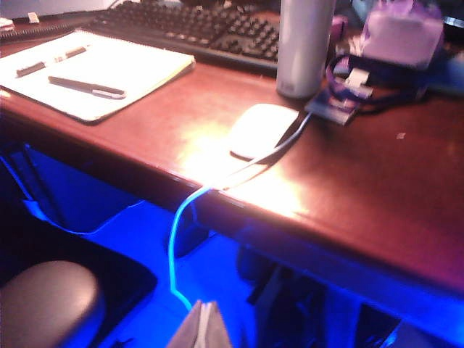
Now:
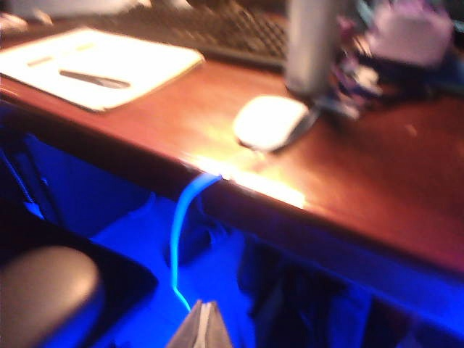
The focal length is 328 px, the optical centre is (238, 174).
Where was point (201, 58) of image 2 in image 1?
[192, 61]
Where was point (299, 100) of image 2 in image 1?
[290, 106]
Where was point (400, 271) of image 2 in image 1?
[384, 281]
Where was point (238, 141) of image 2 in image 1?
[230, 151]
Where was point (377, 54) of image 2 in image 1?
[367, 55]
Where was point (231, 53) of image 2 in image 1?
[222, 55]
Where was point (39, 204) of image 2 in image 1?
[38, 200]
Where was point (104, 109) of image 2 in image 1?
[95, 118]
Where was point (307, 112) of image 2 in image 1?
[297, 118]
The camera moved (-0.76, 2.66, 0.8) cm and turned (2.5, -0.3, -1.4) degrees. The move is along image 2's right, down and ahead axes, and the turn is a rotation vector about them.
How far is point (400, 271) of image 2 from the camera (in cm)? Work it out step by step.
In image 1: (384, 281)
Lens distortion: small
Corrected for the turn = (384, 281) rotated by (-2.5, 0.3, 1.4) degrees = (385, 301)
Parallax in y = 301 - 271 = 30 px
Pixels from centre = 301 - 174 = 127 px
Depth = (focal length · move down - pixels from centre · move ahead) / parallax = (328 · 2.66 - 127 · 0.8) / 30 = (872.48 - 101.6) / 30 = 770.88 / 30 = 25.7 cm
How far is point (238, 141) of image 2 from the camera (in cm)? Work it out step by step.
In image 1: (230, 151)
Lens distortion: small
Corrected for the turn = (230, 151) rotated by (-2.5, 0.3, 1.4) degrees = (232, 165)
Parallax in y = 165 - 141 = 24 px
Pixels from centre = 165 - 174 = -9 px
Depth = (focal length · move down - pixels from centre · move ahead) / parallax = (328 · 2.66 - (-9) · 0.8) / 24 = (872.48 - (-7.2)) / 24 = 879.68 / 24 = 36.7 cm
